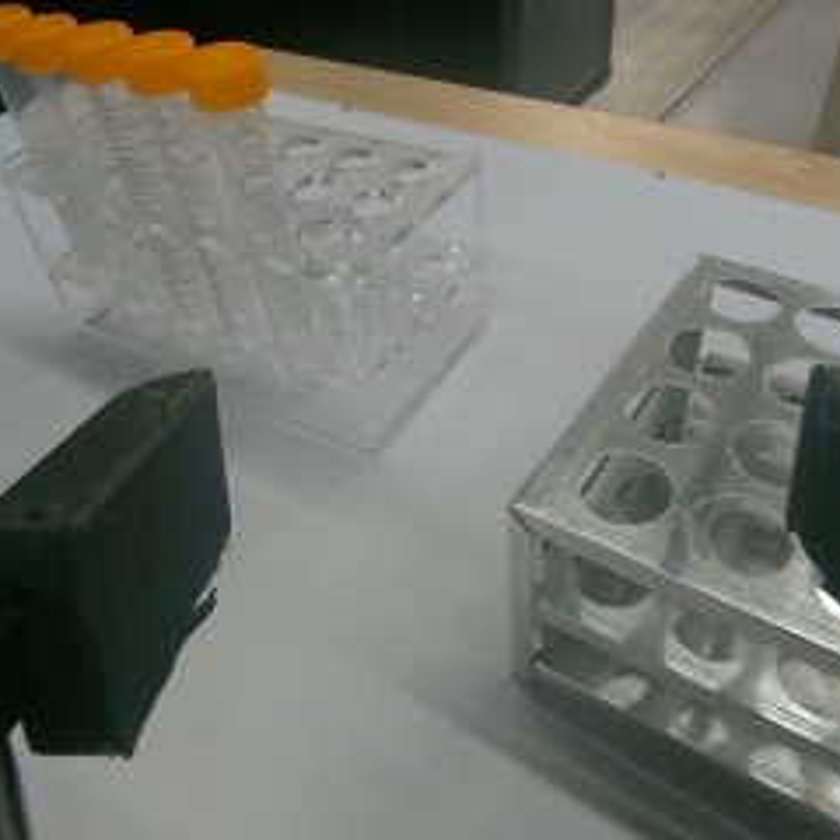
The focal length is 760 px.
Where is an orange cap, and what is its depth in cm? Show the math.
Pixel: (225, 68)
Edges: (190, 77), (267, 77)
Size in the image = 267 - 190 = 77 px
Physical size: about 2.0 cm
Distance from the camera = focal length * physical size / size in the image = 760 * 2.0 / 77 = 19.7 cm
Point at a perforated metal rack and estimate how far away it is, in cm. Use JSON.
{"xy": [659, 638], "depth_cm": 15.7}
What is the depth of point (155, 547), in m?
0.079
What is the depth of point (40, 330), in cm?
32.1
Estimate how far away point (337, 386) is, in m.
0.273
